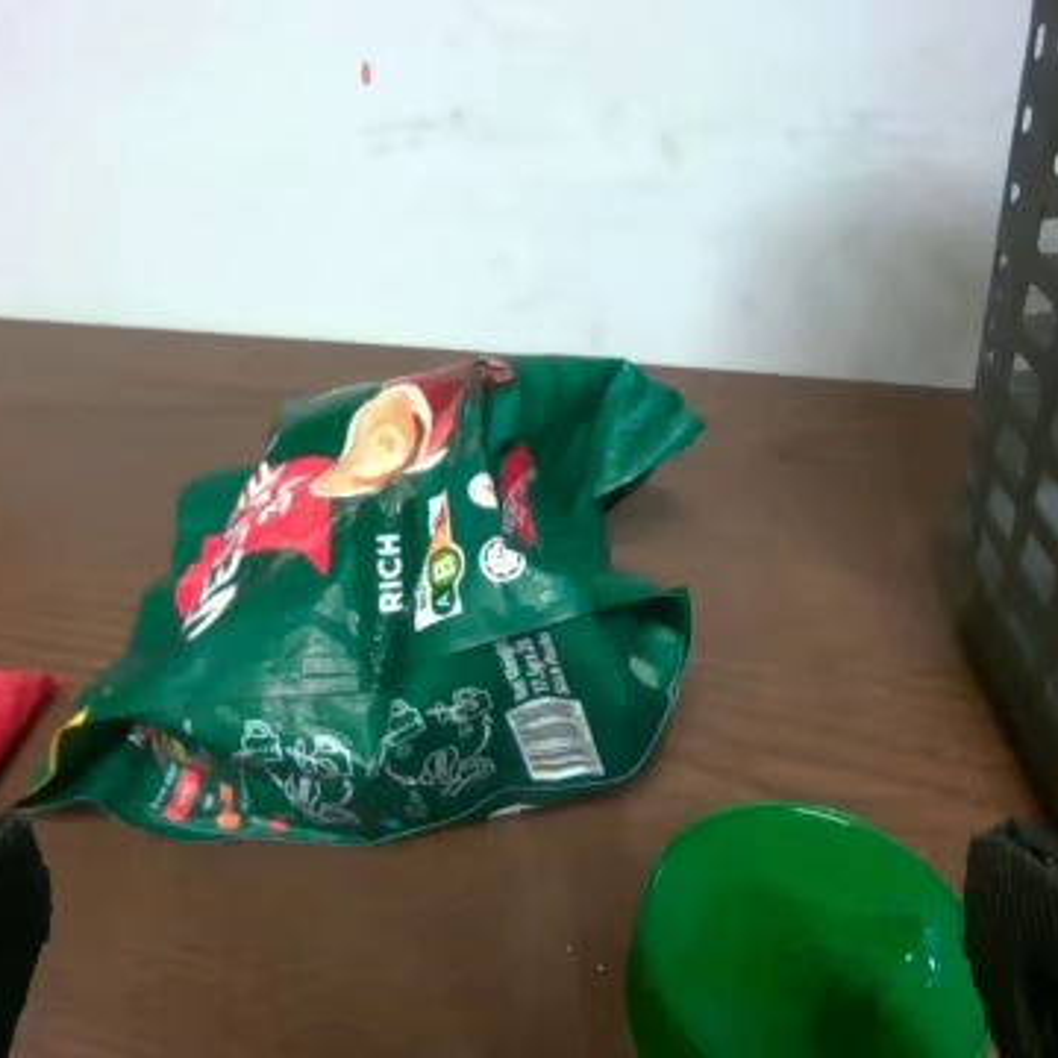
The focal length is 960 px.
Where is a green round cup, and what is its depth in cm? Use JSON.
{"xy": [800, 959], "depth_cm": 18.0}
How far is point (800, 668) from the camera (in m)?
0.37
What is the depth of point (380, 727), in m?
0.27
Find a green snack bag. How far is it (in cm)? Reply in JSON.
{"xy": [395, 674], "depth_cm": 27.1}
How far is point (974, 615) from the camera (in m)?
0.38
